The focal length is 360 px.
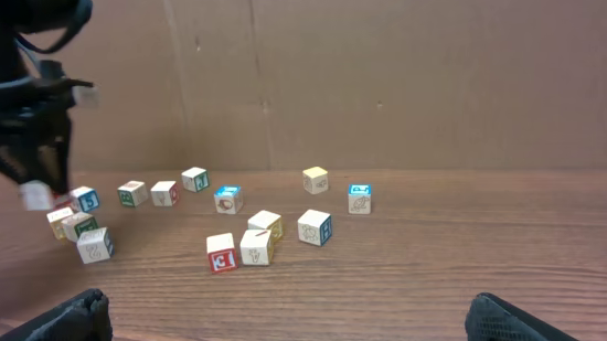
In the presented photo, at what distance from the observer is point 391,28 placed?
51.9 centimetres

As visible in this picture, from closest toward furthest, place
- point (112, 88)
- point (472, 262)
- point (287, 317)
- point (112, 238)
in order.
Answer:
1. point (287, 317)
2. point (472, 262)
3. point (112, 238)
4. point (112, 88)

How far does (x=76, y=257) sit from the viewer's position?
1.449ft

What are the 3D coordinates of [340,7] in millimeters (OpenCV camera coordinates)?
(53, -233, 517)

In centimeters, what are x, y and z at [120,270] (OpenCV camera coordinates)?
(-21.5, 11.8, 41.3)

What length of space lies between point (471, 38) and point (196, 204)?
469 mm

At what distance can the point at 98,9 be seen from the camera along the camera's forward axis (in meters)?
0.573

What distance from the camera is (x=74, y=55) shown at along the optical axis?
2.028ft

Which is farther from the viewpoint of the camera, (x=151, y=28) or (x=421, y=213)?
(x=151, y=28)

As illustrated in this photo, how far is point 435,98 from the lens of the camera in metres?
0.552

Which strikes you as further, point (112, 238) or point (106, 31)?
point (106, 31)

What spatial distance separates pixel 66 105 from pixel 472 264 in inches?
17.37

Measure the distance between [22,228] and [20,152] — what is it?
0.260 m

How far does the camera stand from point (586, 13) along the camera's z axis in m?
0.475

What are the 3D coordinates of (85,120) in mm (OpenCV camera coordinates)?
(-413, -94, 669)

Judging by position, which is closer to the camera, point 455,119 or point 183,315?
point 183,315

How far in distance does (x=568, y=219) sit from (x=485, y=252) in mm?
140

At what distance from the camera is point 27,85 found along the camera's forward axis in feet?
1.019

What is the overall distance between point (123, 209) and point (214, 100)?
0.229 m

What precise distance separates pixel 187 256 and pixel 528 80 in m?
0.528

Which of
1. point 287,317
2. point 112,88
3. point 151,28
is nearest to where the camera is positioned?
point 287,317

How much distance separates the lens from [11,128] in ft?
1.034

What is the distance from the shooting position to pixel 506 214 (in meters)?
0.465
